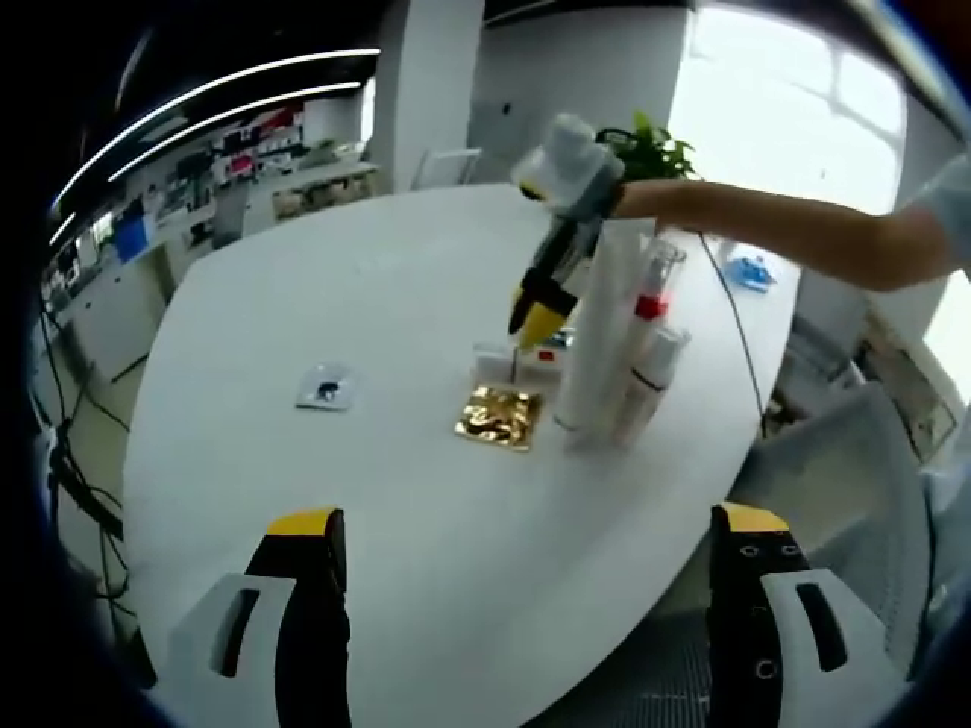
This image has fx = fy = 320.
Toward which side of the frame must the potted plant be moved to get to the gold sachet? Say left or right.

left

Would a 30 mm gap between the fingers be too small for the gold sachet? Return a boolean.

true

Given the gold sachet, is the red-capped bottle located at (647, 305) left or right of it in the image?

right

The potted plant is staying where it is; to get the red-capped bottle located at (647, 305) there, must it go farther from the camera or closer to it?

farther

The smaller bottle located at (654, 379) stays put; to reach it, must the potted plant move farther from the camera or closer to it?

closer

Along the camera's depth axis, is the potted plant farther or closer than the tall white tube?

farther

What horizontal direction, left or right, takes the smaller bottle located at (654, 379) to the gold sachet in this picture?

left

